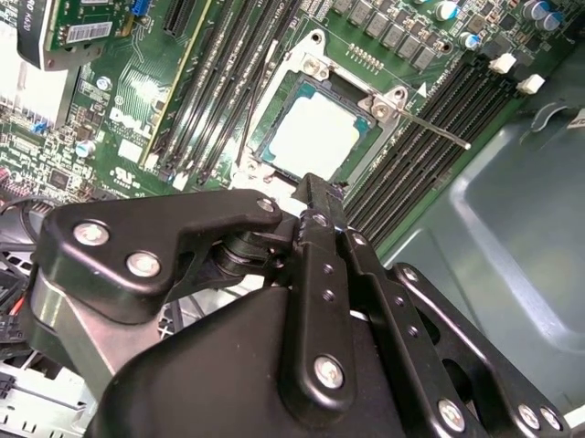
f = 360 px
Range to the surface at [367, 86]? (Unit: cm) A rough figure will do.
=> Maybe 20 cm.
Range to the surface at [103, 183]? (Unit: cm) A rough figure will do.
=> Maybe 24 cm.
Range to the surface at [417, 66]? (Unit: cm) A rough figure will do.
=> Maybe 19 cm.
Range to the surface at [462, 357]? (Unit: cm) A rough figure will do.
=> Maybe 10 cm.
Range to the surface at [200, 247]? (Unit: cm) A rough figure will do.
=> Maybe 9 cm.
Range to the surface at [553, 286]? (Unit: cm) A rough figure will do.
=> Maybe 14 cm.
